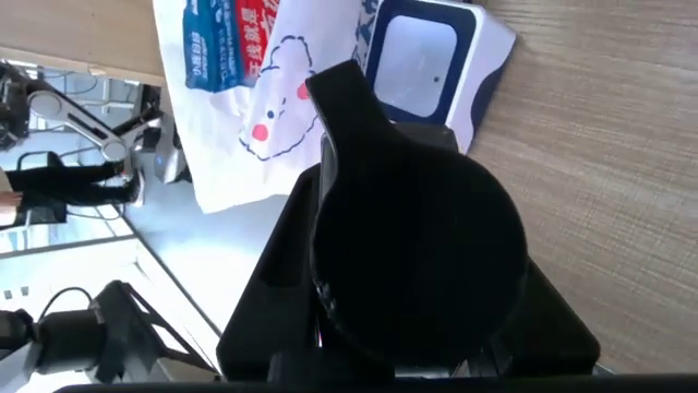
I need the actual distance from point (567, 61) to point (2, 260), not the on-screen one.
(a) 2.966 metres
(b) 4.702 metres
a
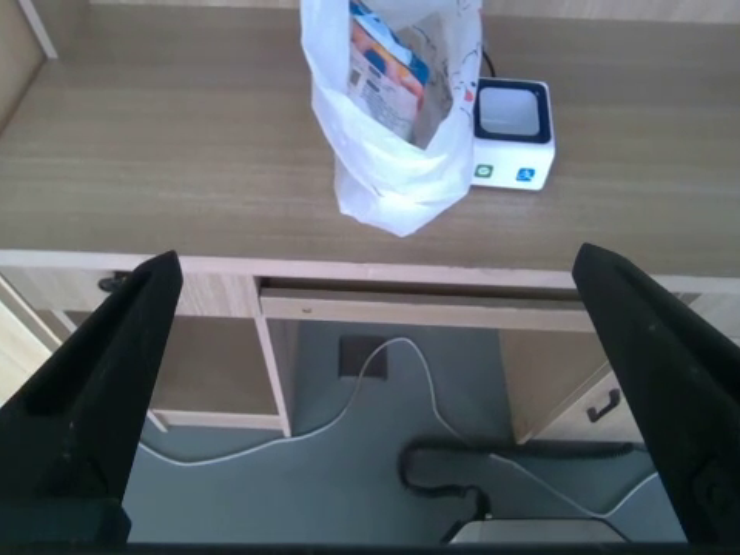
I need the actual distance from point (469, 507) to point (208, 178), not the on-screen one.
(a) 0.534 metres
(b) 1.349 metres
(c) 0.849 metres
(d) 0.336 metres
c
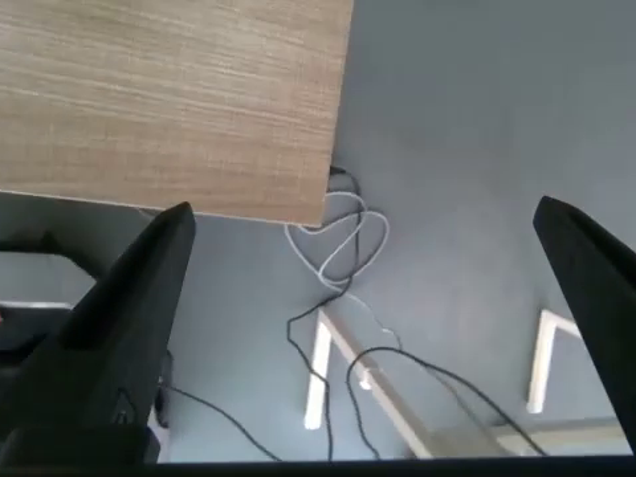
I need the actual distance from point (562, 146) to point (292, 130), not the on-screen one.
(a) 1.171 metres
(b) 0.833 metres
a
